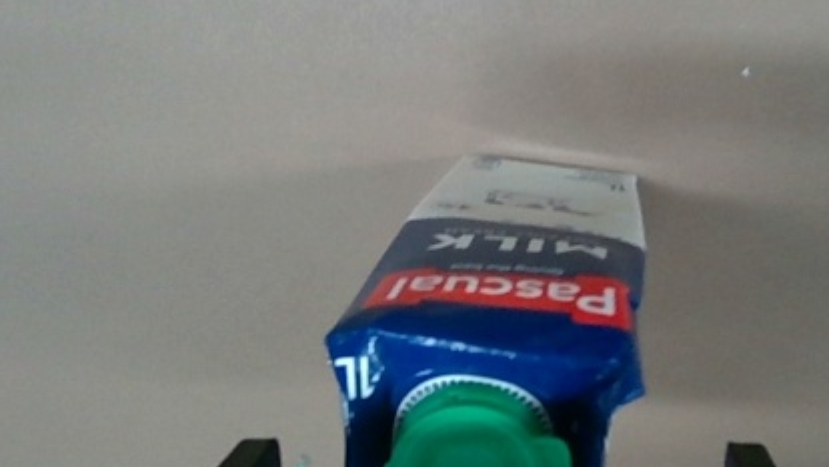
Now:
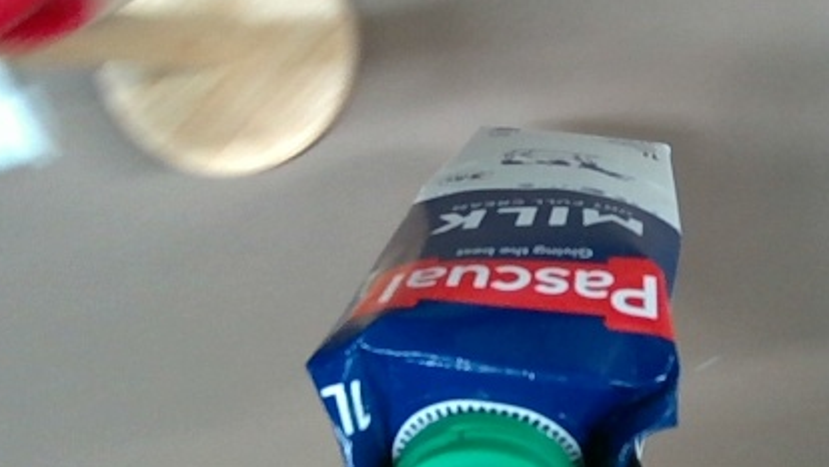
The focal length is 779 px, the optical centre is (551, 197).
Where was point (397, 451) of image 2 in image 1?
moved
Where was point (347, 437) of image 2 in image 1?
moved
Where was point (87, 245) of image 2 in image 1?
out of view
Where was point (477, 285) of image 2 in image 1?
moved
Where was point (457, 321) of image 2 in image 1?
moved
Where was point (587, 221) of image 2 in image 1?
moved
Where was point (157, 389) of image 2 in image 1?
[272, 168]
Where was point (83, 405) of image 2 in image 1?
[179, 172]
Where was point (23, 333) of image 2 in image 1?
[121, 71]
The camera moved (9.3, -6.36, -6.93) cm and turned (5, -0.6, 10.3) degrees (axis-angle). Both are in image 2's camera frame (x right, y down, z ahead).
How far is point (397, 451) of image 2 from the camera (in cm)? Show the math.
In image 1: it moved, so can't triangulate
Depth by eye ≈ 12.4 cm
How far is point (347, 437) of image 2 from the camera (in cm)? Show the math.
In image 1: it moved, so can't triangulate
Depth by eye ≈ 12.3 cm
